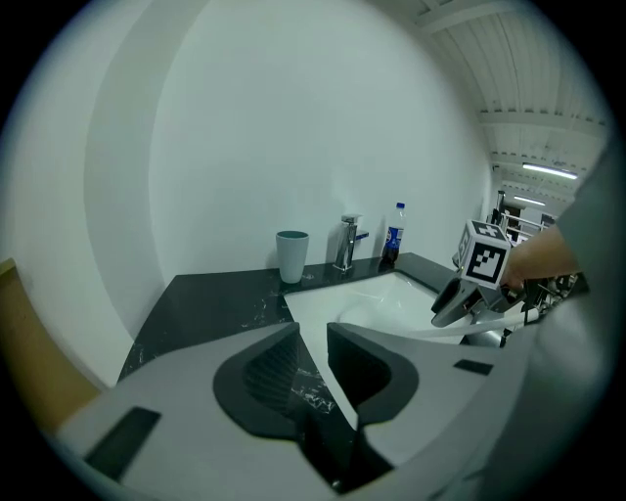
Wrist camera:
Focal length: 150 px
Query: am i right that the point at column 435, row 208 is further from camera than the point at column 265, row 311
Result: Yes
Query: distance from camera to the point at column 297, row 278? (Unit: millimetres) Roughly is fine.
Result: 396 millimeters
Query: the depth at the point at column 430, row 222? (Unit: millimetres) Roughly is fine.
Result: 746 millimeters
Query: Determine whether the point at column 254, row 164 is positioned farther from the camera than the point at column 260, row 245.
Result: No
